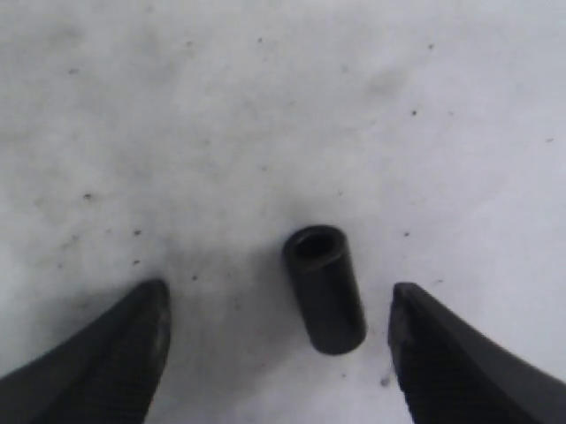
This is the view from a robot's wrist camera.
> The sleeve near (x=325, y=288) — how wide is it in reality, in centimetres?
1.9 centimetres
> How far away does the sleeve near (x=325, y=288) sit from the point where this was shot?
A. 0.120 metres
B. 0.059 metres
A
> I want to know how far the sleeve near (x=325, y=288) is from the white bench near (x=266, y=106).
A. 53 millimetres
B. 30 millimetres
A
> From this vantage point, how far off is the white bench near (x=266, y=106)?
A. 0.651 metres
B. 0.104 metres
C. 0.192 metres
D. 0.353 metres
B
